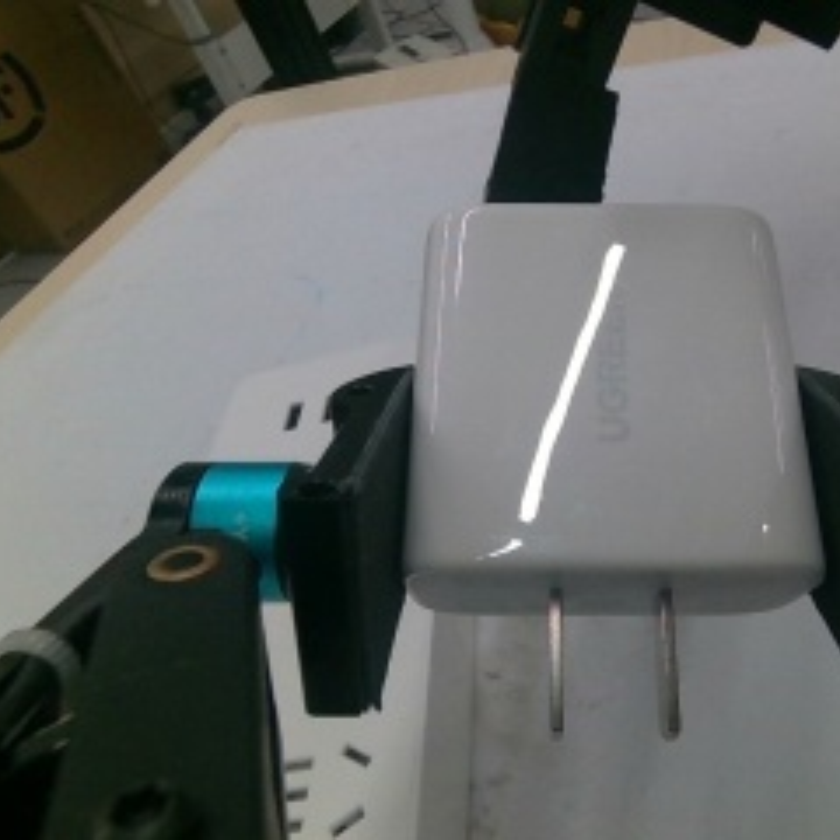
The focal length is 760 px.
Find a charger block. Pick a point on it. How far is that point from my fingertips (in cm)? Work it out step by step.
Where the fingertips would meet: at (597, 470), depth: about 11.4 cm
Charger block: at (610, 467), depth: about 7.7 cm
Forward = object depth - fingertip depth = 7.7 - 11.4 = -3.7 cm
Right of the fingertips: about -0.2 cm
Down from the fingertips: about -0.3 cm
Distance = sqrt(forward^2 + right^2 + down^2) = sqrt((-3.7)^2 + (-0.2)^2 + (-0.3)^2) = 3.7 cm
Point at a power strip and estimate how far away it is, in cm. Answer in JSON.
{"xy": [376, 764], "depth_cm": 16.5}
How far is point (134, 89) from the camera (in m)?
2.351
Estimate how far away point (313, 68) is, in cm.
131.2
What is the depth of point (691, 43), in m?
0.450
